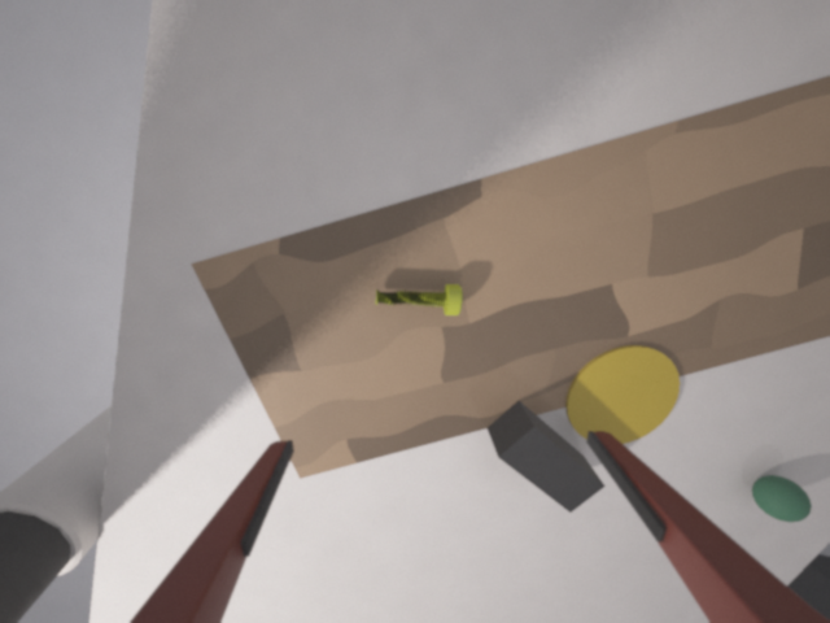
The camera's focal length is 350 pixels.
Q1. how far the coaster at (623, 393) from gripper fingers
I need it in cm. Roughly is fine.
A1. 26 centimeters

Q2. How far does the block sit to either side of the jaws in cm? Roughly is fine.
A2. 10 centimeters right

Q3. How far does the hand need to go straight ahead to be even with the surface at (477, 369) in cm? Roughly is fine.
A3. 16 centimeters

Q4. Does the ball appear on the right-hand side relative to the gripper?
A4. yes

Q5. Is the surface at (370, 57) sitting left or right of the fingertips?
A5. left

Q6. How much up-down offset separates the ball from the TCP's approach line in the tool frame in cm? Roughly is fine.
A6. 19 centimeters down

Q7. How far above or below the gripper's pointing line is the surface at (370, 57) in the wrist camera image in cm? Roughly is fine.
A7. 16 centimeters up

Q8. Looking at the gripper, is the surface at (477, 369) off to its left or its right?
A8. right

